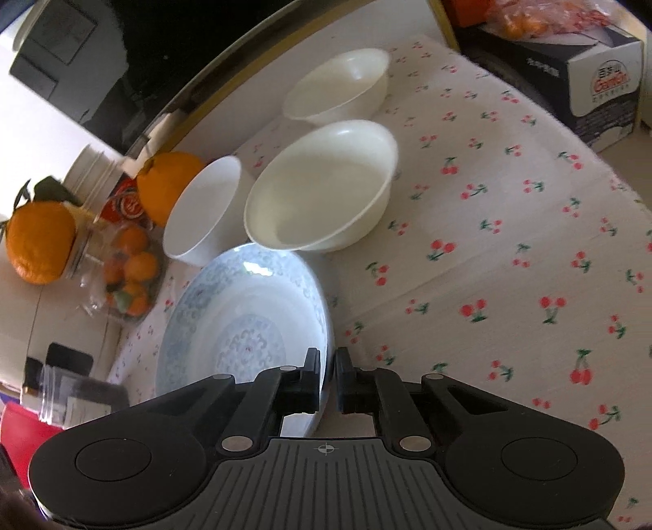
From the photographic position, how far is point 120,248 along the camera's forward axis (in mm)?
305

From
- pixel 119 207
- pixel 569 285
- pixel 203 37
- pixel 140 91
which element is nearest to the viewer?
pixel 569 285

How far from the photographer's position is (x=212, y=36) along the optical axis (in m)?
0.231

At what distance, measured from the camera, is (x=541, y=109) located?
156 millimetres

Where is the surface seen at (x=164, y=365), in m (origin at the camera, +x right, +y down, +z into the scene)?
(-0.126, 0.065, 0.205)

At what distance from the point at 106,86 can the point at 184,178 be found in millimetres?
163

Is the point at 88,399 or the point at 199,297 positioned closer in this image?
the point at 199,297

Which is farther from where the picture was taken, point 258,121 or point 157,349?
point 258,121

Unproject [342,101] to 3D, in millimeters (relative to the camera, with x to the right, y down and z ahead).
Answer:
(17, -197, 291)

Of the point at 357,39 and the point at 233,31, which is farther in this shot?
the point at 357,39

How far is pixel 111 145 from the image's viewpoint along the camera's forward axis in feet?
0.939

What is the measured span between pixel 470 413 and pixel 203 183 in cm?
30.8

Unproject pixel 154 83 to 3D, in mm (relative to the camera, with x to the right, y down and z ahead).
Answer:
(-197, -226, 251)

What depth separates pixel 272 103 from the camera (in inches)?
13.88

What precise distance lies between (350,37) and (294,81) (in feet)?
0.315

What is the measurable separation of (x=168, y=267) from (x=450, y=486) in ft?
1.216

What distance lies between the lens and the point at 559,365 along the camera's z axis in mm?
111

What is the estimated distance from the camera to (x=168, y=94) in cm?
26.9

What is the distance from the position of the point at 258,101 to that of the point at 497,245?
34.8cm

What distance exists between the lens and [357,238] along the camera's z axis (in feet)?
0.636

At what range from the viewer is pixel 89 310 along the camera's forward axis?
0.293 meters

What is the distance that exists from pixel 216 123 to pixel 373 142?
26.7cm

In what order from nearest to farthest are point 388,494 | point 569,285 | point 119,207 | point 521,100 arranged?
point 388,494 → point 569,285 → point 521,100 → point 119,207
